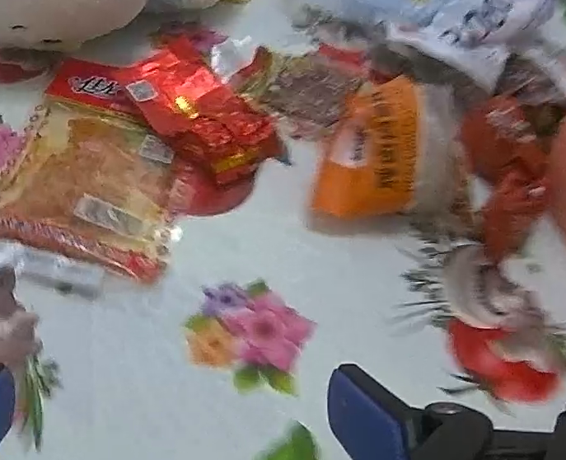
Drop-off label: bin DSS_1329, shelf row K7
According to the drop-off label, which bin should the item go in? The item should go in bin DSS_1329.
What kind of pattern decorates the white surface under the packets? The white surface has a printed pattern that includes colorful flowers with green leaves.
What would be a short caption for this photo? Snack packets on a patterned tabletop
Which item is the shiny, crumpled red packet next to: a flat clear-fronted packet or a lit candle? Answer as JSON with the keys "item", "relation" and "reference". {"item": "shiny crumpled red packet", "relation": "next to", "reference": "flat clear-fronted packet"}
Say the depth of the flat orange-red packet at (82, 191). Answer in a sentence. The depth is 30.1 cm.
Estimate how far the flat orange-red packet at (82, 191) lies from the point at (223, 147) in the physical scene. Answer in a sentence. That's roughly 8.0 cm.
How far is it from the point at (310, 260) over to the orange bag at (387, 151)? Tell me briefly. About 7.0 cm.
